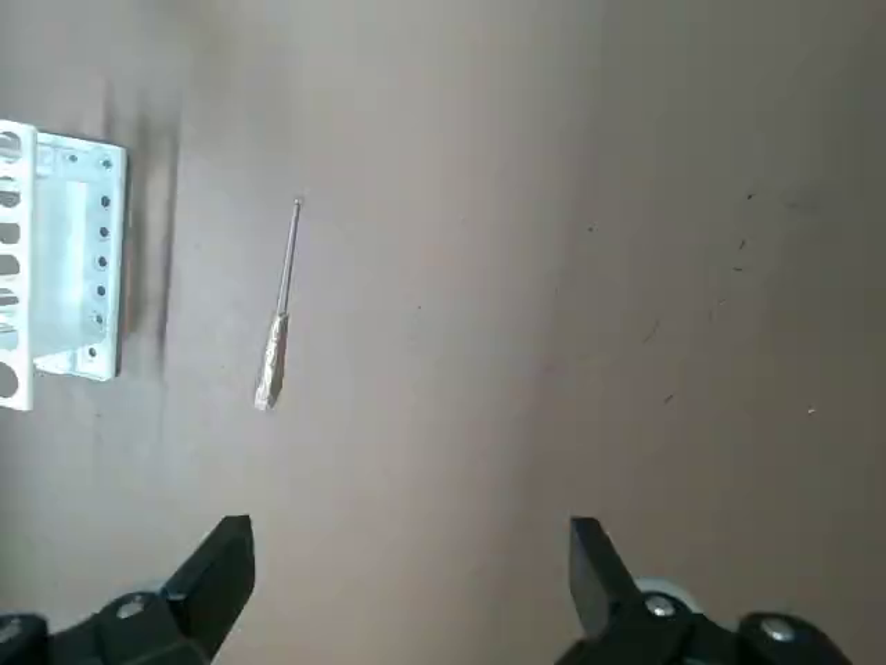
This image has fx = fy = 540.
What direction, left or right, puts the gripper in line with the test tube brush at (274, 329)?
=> Left.
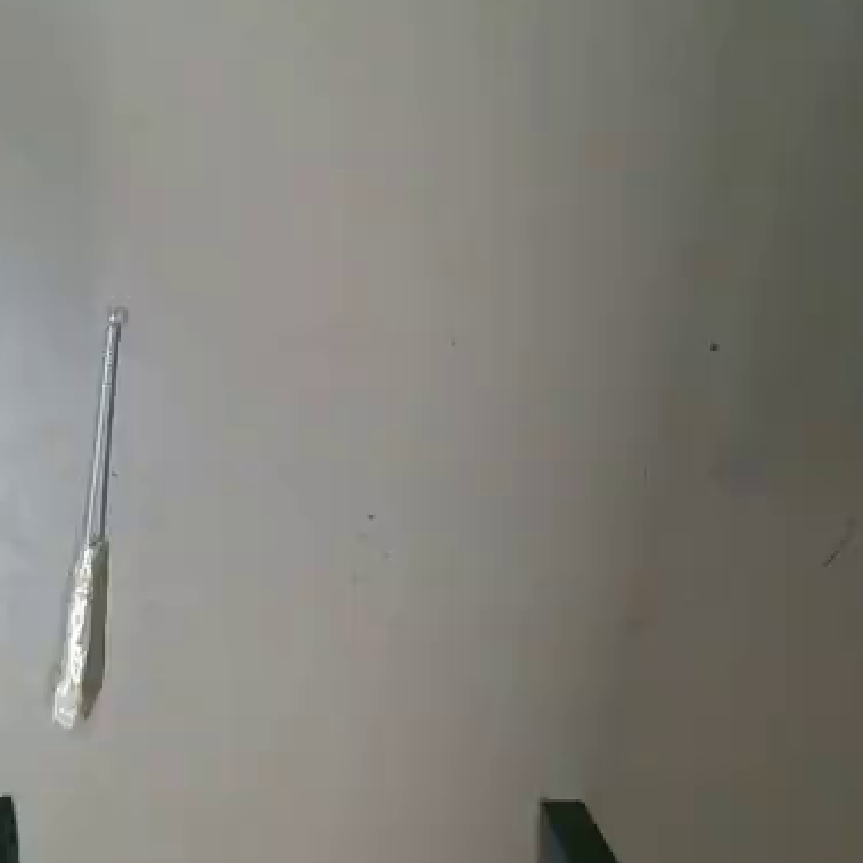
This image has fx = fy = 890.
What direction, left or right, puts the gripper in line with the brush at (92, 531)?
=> Left.
